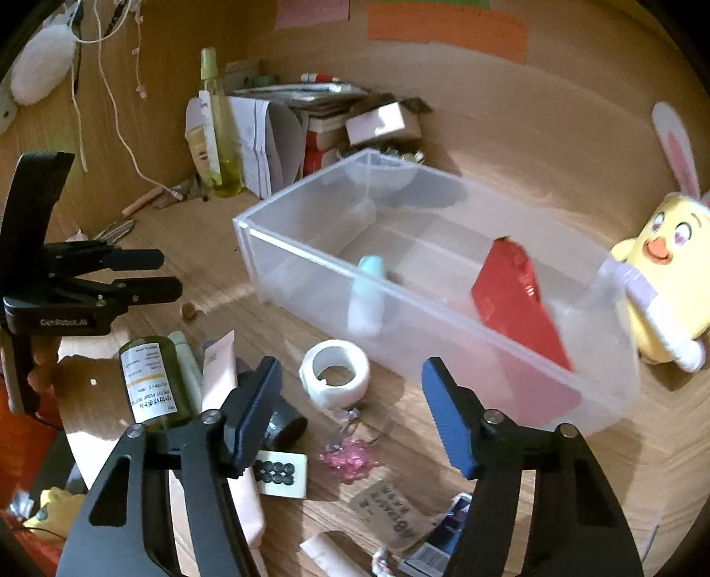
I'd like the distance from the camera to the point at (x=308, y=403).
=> 15.9 cm.
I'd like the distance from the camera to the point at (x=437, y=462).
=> 13.2 cm.
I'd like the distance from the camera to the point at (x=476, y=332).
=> 10.6 cm.
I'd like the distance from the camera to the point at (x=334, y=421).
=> 15.1 cm.
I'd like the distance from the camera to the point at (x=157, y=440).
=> 6.0 cm.
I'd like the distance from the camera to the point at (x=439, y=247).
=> 26.3 cm.
